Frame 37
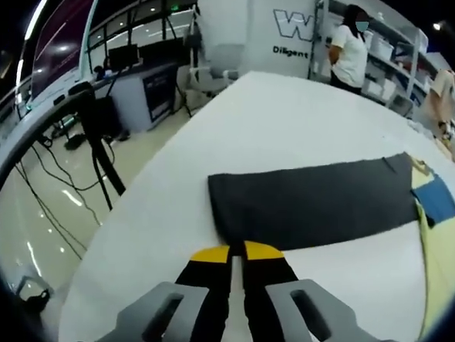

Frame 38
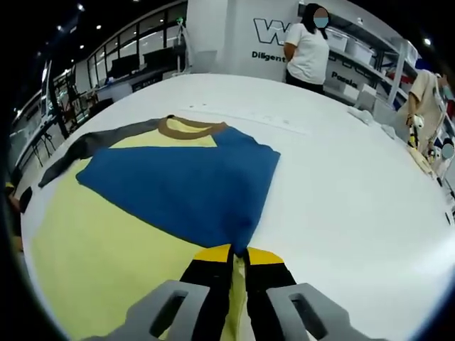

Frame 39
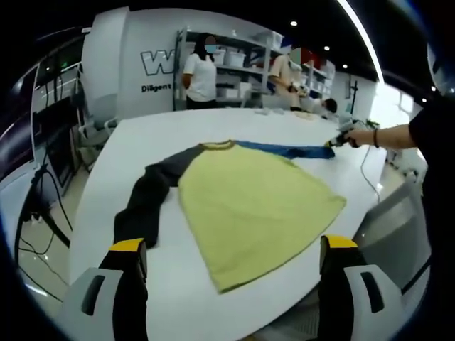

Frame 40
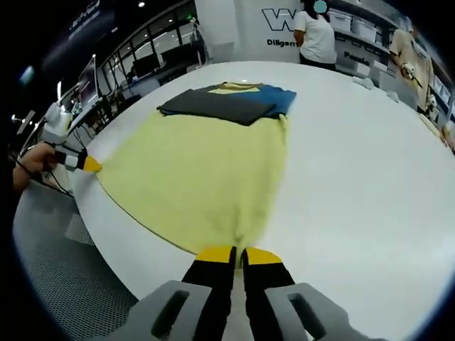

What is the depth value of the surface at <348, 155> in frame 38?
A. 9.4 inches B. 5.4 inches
A.
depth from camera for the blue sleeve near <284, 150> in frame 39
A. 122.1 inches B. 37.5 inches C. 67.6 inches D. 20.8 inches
D.
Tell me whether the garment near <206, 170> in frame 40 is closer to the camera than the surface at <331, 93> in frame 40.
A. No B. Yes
B.
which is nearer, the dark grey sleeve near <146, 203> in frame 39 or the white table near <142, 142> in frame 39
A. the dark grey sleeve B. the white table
A.
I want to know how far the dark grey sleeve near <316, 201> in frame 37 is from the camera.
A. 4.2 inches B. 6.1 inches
B.
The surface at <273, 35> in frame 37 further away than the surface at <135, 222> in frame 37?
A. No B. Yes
B.
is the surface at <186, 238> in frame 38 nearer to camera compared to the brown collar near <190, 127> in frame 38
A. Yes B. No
A.
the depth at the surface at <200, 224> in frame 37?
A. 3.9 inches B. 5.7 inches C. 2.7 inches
B.
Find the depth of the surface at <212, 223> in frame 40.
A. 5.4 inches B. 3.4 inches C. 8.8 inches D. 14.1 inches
A.
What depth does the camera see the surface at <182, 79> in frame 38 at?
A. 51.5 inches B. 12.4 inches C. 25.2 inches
C.
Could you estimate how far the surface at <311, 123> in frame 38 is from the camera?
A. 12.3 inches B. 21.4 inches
A.
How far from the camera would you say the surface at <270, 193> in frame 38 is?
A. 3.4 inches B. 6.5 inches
B.
